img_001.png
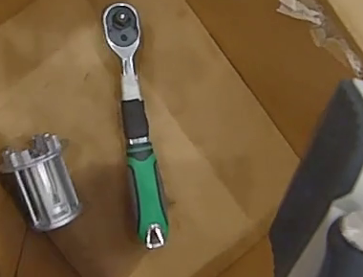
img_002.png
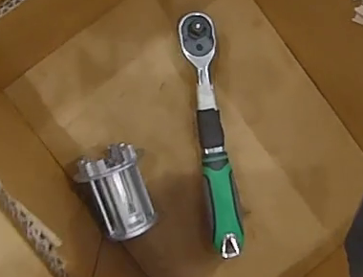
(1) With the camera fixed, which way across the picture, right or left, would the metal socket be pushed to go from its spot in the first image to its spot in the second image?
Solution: Right
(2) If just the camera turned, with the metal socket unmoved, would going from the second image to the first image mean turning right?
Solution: Yes
